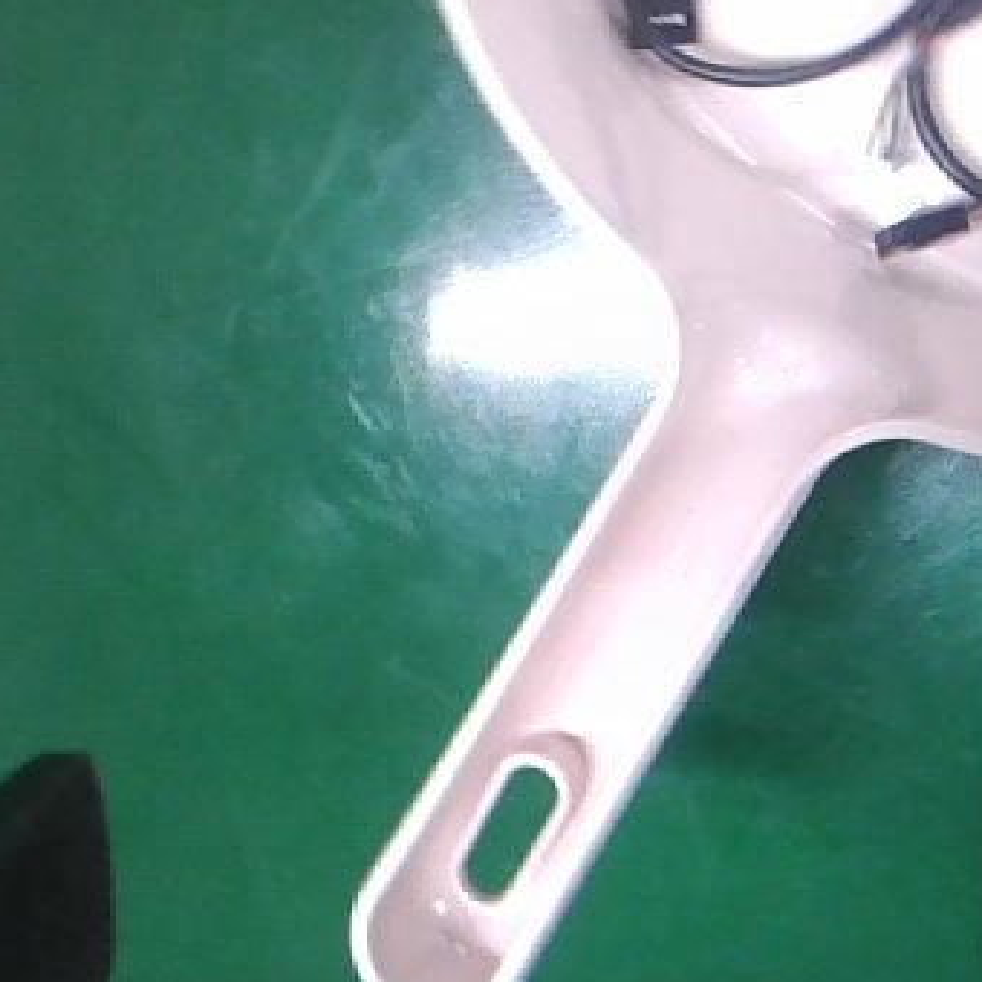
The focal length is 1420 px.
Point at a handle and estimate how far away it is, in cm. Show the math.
Position in the image: (610, 648)
Edge pixels: (516, 636), (669, 728)
Size in the image = √((669 − 516)² + (728 − 636)²) = 179 px
Actual size ≈ 3.0 cm
Distance = focal length × actual size ÷ size in the image = 1420 × 3.0 ÷ 179 = 23.8 cm
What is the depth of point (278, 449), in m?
0.347
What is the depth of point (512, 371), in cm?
31.8
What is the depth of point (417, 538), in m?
0.338
